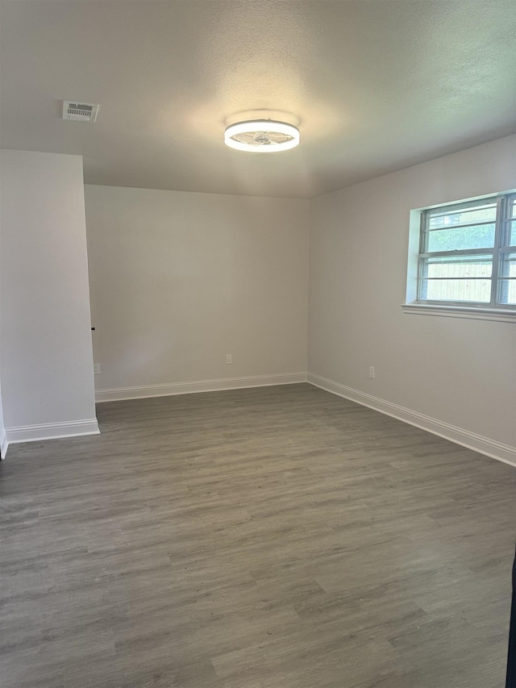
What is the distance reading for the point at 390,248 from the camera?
4562 millimetres

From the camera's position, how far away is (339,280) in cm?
545

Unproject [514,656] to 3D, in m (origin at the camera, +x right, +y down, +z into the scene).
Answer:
(0.57, 0.69, 1.00)

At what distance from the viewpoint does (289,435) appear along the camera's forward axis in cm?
407

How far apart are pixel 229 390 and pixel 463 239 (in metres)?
3.23

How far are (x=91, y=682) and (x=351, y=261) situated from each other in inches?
177

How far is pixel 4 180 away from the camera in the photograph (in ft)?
12.0

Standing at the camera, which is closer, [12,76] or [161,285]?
[12,76]

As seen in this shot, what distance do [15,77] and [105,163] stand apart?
5.65ft

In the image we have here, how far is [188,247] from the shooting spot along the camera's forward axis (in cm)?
547

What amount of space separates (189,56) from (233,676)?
257 cm

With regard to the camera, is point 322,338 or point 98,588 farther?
point 322,338

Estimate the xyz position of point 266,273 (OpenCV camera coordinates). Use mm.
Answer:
(110, -925, 5902)

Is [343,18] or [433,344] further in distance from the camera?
[433,344]

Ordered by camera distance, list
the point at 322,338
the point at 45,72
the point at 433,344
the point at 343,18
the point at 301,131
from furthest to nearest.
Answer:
the point at 322,338 → the point at 433,344 → the point at 301,131 → the point at 45,72 → the point at 343,18

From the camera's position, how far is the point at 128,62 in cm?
217

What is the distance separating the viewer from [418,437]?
4012 millimetres

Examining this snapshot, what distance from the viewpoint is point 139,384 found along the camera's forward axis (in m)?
5.43

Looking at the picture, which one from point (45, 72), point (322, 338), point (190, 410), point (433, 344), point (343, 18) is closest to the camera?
point (343, 18)

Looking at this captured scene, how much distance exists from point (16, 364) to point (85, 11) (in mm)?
2904

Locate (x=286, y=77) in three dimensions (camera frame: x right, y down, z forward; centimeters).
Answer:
(15, -135, 230)

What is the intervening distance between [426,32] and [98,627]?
111 inches

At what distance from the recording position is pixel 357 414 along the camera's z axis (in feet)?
15.5
